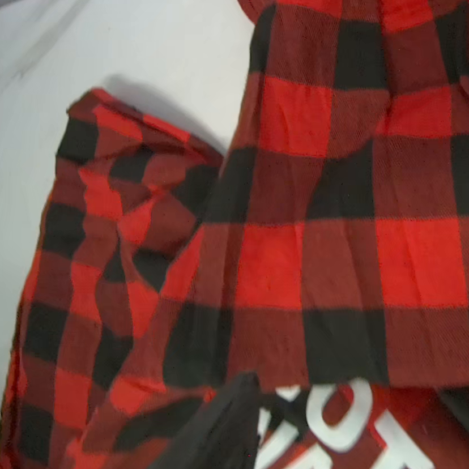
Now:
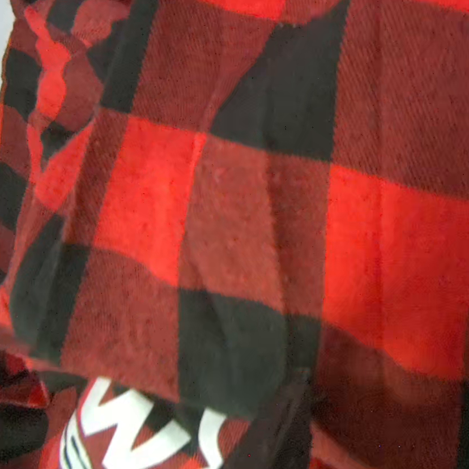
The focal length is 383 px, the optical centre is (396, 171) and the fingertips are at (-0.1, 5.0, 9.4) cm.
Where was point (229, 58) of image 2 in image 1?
[299, 181]
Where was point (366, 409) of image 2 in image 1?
[419, 340]
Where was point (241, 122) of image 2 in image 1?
[325, 208]
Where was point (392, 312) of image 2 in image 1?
[423, 285]
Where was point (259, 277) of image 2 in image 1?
[347, 289]
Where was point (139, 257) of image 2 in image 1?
[269, 303]
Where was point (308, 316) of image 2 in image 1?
[376, 303]
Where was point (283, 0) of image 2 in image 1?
[326, 146]
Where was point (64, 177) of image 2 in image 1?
[185, 277]
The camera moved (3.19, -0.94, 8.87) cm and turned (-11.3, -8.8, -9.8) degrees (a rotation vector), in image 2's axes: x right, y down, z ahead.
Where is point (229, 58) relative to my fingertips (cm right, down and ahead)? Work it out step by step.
Match in image 1: (299, 181)
Lens distortion: small
With the camera's turn undone = (299, 181) rotated by (11.3, 8.8, 9.8) degrees = (365, 94)
Parallax in x = 365 - 229 = 136 px
Pixels from centre = 365 - 396 = -31 px
Depth = (focal length · move right - pixels from centre · move ahead) / parallax = (383 · 3.19 - (-31) · 8.87) / 136 = (1221.77 - (-274.97)) / 136 = 1496.74 / 136 = 11.0 cm
Right of the camera ≈ -4.8 cm
Down from the camera ≈ -3.0 cm
Offset = (right, down, depth) - fingertips = (-4.8, -3.0, 11.0) - (-0.1, 5.0, 9.4) = (-4.7, -8.0, 1.6) cm
Between the fingers? no
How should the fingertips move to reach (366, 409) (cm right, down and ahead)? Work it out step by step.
Match in image 1: (419, 340)
Lens distortion: small
With the camera's turn undone = (419, 340) rotated by (11.3, 8.8, 9.8) degrees = (454, 264)
Parallax in y = 264 - 409 = -145 px
Pixels from centre = 264 - 171 = 93 px
Depth = (focal length · move down - pixels from centre · move ahead) / parallax = (383 · (-0.94) - 93 · 8.87) / (-145) = (-360.02 - 824.91) / (-145) = -1184.93 / (-145) = 8.2 cm
Right of the camera ≈ -0.6 cm
Down from the camera ≈ 4.7 cm
Offset = (right, down, depth) - fingertips = (-0.6, 4.7, 8.2) - (-0.1, 5.0, 9.4) = (-0.5, -0.3, -1.2) cm
Between the fingers? yes
